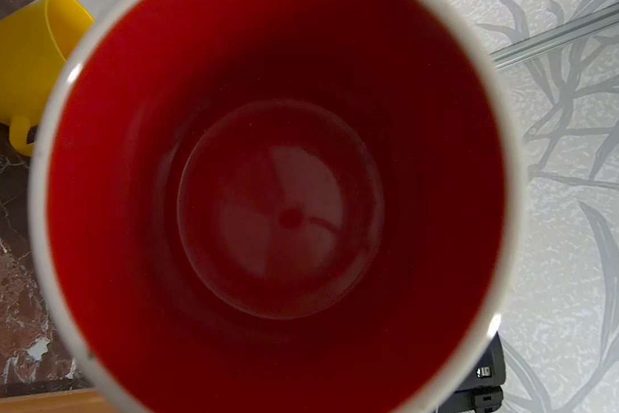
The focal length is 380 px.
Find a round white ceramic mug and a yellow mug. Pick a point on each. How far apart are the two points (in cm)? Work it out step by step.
Round white ceramic mug: at (70, 139), depth ≈ 7.1 cm
Yellow mug: at (13, 57), depth ≈ 29.8 cm
Gap across the image ≈ 18.3 cm
Depth gap = 29.8 - 7.1 = 22.7 cm
Distance = sqrt(gap across the image^2 + depth gap^2) = sqrt(18.3^2 + 22.7^2) = 29.2 cm
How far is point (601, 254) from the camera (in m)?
0.72
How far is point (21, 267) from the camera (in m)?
0.32
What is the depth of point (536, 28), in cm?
81.3
